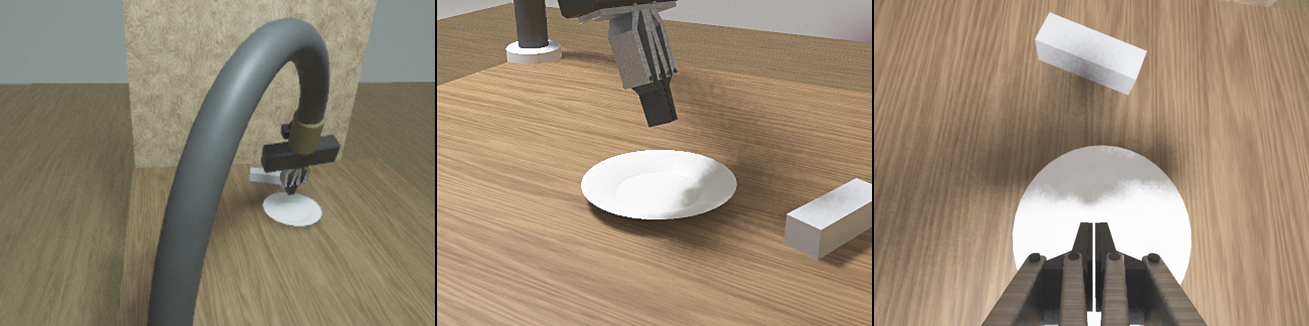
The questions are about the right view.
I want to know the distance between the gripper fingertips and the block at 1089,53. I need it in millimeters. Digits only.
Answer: 161
